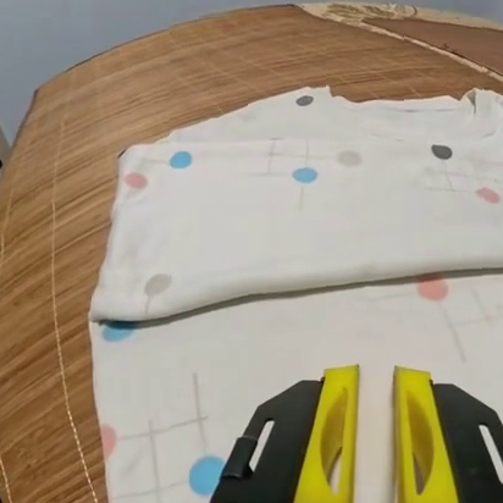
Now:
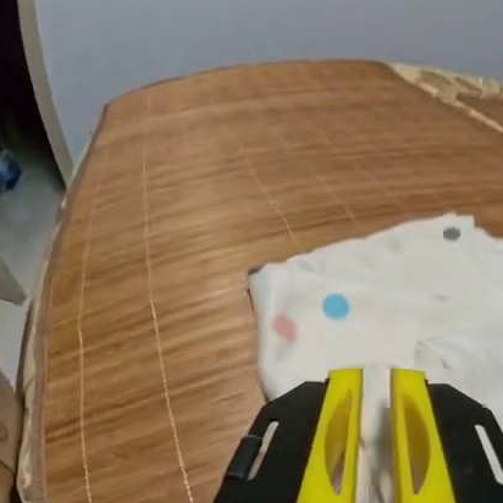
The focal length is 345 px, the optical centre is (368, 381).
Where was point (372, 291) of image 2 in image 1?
[218, 146]
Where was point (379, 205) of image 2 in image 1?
[249, 99]
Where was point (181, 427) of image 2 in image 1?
[61, 272]
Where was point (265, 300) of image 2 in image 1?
[127, 168]
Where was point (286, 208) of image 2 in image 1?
[168, 118]
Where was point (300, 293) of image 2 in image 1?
[156, 158]
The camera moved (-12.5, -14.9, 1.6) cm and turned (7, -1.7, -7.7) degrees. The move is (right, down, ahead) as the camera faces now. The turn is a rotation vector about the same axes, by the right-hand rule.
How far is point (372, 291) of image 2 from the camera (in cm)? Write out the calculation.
In image 1: (218, 146)
Lens distortion: too large to triangulate
Depth by eye: about 32.2 cm
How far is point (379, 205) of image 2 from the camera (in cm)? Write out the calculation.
In image 1: (249, 99)
Lens distortion: too large to triangulate
Depth by eye: about 43.2 cm
